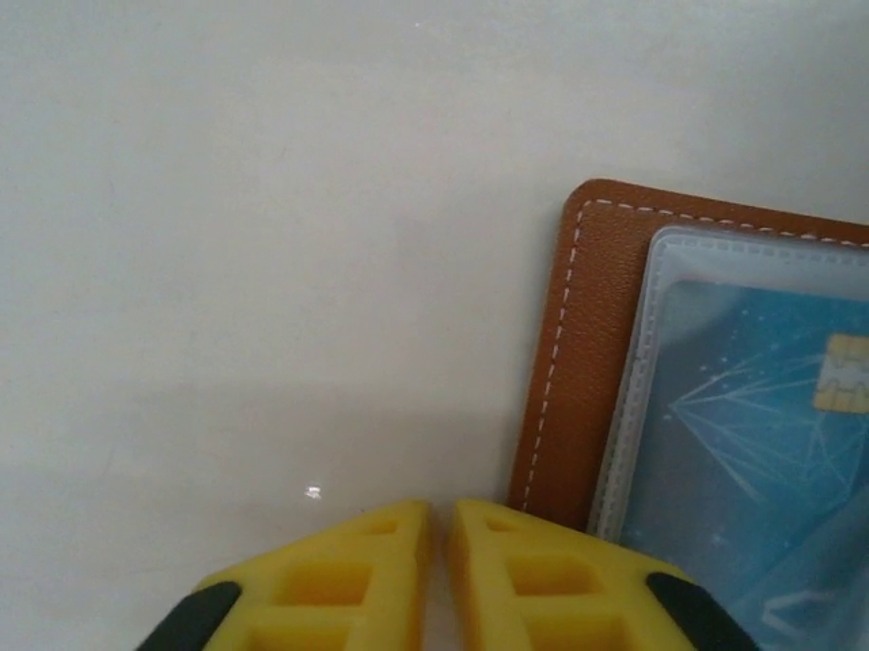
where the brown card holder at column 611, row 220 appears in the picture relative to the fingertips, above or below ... above
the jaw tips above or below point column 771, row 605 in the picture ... above
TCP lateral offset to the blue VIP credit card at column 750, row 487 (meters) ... right 0.044
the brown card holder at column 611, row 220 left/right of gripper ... right
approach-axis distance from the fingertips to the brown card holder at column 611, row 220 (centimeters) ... 1.0
